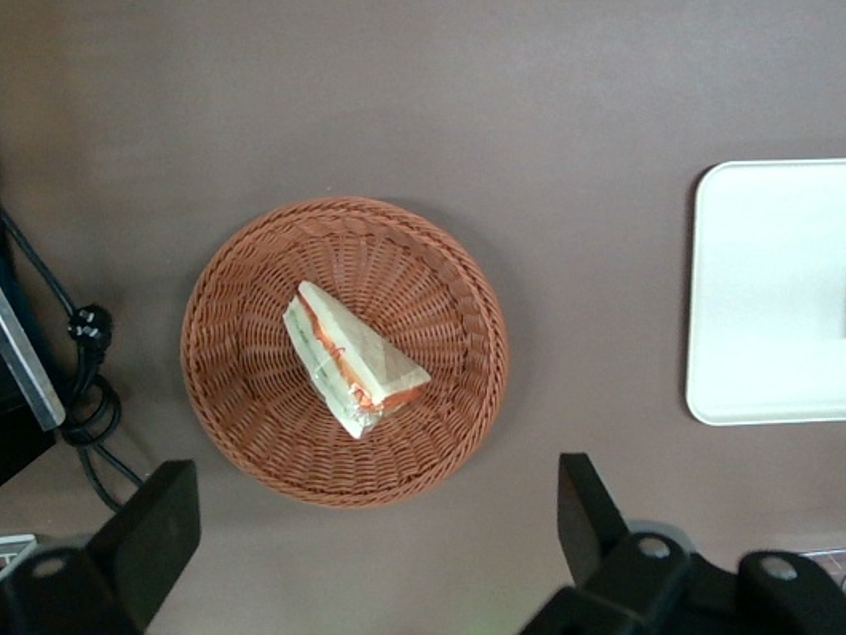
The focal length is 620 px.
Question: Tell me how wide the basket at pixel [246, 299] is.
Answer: approximately 29.2 cm

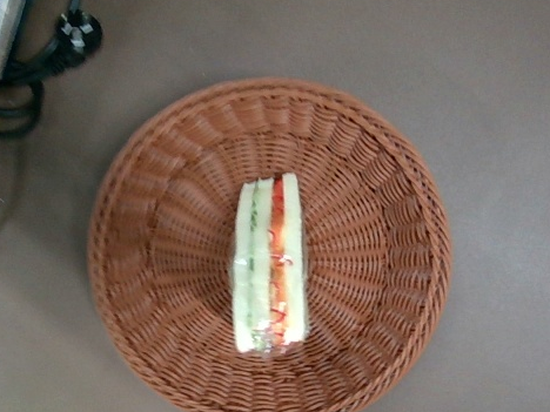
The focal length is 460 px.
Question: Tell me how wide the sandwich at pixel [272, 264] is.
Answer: approximately 5.3 cm

